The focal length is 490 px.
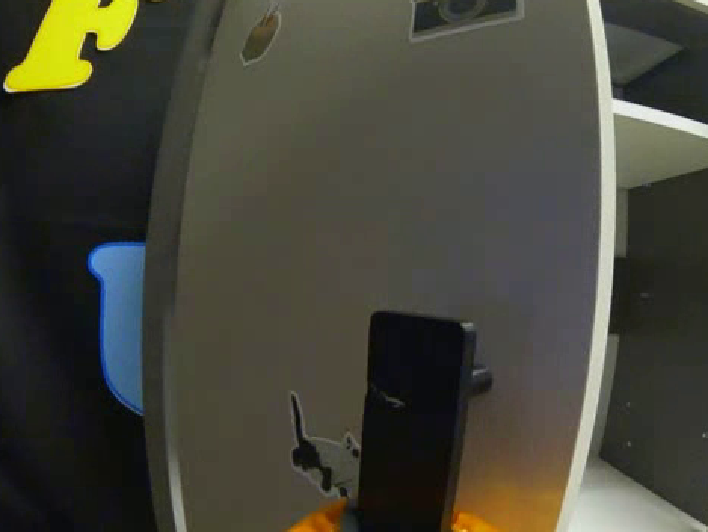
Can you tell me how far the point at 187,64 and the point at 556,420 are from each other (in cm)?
33.4

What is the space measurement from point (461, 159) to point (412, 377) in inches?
2.99

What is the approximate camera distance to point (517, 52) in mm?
124

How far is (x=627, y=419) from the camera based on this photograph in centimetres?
55.0

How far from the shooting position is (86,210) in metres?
0.674

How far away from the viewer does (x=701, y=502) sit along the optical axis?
35.5 cm

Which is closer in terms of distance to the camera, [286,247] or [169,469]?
[286,247]

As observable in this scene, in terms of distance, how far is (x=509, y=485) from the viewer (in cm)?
11.6

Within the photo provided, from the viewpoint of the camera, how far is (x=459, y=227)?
0.139 meters

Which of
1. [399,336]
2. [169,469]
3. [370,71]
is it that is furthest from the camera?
[169,469]

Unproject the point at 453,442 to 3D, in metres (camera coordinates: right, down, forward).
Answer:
(0.022, 0.044, 0.099)

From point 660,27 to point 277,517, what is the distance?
1.979ft

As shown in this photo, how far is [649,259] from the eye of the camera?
54.2cm

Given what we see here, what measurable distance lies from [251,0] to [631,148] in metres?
0.388

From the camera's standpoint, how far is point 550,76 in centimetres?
11.5

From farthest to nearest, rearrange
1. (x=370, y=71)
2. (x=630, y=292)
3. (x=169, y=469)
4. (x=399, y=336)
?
1. (x=630, y=292)
2. (x=169, y=469)
3. (x=370, y=71)
4. (x=399, y=336)

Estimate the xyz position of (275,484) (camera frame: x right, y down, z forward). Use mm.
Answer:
(-38, 115, 203)

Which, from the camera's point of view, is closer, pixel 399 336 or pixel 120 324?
pixel 399 336

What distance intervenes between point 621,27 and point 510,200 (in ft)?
1.593

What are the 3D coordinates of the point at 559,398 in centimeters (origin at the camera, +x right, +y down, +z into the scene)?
(5.1, 3.7, 10.8)

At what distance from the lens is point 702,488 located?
0.361 m

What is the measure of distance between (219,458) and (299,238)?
0.153 metres

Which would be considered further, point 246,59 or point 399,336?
point 246,59
